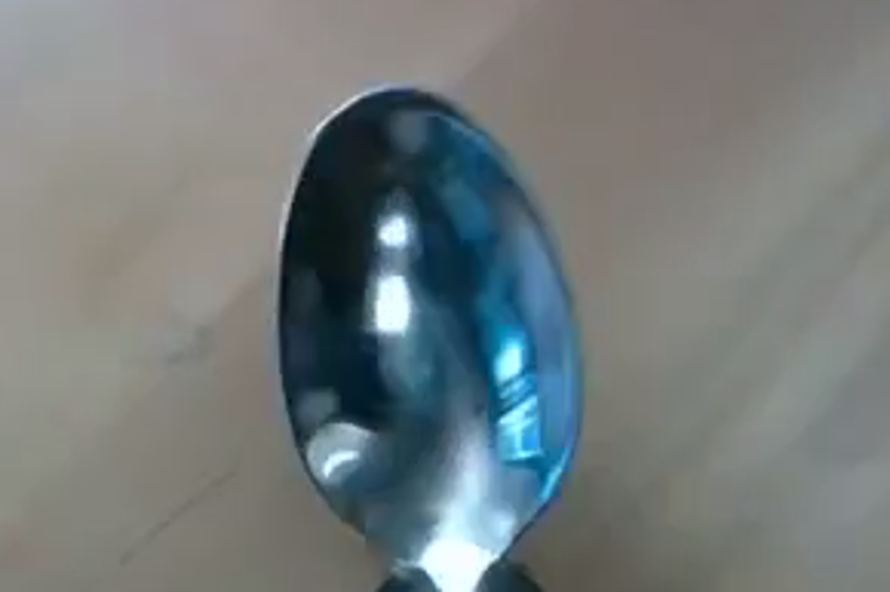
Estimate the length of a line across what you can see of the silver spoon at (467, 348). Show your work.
Actual span ≈ 3.5 cm
Edges: (280, 348), (575, 348)
Span in the image = 575 - 280 = 295 px
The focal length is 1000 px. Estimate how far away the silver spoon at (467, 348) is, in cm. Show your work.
Distance from the camera = focal length · actual span / span in the image = 1000 · 3.5 / 295 = 11.9 cm
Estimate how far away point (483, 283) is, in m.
0.116
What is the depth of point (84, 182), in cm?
13.4
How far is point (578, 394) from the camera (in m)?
0.116
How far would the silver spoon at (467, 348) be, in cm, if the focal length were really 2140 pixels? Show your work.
Distance from the camera = focal length · actual span / span in the image = 2140 · 3.5 / 295 = 25.4 cm
